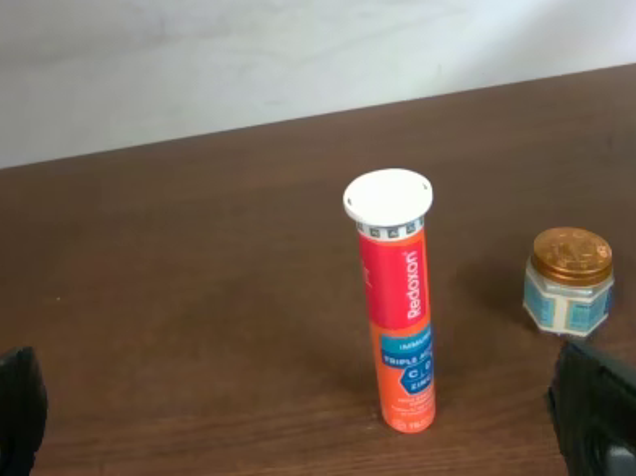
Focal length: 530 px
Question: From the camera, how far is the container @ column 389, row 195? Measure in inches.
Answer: approximately 7.9 inches

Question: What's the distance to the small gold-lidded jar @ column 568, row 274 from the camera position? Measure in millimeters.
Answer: approximately 272 millimeters

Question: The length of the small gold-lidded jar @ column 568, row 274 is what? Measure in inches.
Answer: approximately 2.3 inches

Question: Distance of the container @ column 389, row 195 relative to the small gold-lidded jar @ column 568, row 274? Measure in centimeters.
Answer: approximately 13.4 centimeters

